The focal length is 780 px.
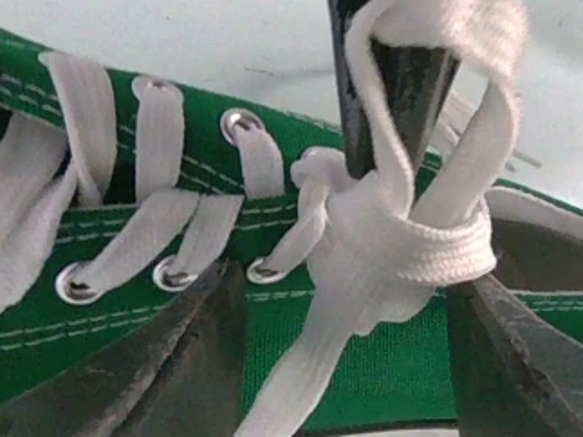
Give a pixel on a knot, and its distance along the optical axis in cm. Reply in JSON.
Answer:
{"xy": [340, 289], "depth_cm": 14.0}

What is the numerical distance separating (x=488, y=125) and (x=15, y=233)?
7.8 centimetres

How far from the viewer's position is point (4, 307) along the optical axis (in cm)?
13.6

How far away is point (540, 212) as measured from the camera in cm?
18.9

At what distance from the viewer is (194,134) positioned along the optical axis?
0.476 ft

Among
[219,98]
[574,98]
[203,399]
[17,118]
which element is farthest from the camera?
[574,98]

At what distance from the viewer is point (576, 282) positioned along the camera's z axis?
0.197 m

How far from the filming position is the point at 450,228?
12.3 centimetres

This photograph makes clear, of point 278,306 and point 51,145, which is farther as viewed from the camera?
point 278,306

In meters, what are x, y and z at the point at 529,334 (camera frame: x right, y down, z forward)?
(0.032, 0.015, 0.101)

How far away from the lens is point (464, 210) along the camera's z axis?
12.3cm

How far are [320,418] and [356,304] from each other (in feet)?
0.162

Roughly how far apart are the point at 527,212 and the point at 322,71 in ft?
0.299

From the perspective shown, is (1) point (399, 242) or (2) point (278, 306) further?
(2) point (278, 306)

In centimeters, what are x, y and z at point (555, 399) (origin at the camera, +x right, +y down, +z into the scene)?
(2.7, 1.9, 7.9)

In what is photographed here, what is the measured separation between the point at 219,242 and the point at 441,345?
7.1 cm

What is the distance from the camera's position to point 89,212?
136mm

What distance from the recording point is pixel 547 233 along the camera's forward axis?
7.57 inches
